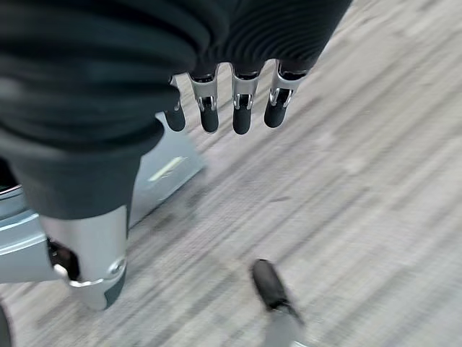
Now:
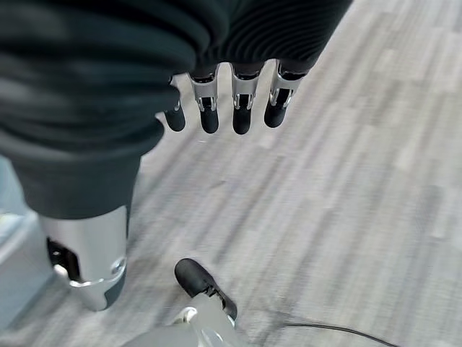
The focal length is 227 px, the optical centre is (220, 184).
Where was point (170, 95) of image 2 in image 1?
on the gripper
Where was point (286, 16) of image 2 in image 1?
on the gripper
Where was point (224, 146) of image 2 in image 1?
[309, 156]
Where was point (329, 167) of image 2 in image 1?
[436, 214]
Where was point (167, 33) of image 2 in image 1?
on the gripper
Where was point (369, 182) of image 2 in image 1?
out of view
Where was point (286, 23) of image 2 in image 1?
on the gripper
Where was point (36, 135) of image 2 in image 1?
on the gripper
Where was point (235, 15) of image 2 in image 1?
on the gripper
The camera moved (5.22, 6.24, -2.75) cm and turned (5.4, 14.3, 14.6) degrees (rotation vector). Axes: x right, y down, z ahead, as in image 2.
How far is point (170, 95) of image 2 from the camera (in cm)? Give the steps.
In image 1: it moves with the camera, so can't triangulate
Depth by eye ≈ 5.2 cm
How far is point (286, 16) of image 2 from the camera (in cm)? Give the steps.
In image 1: it moves with the camera, so can't triangulate
Depth by eye ≈ 6.3 cm
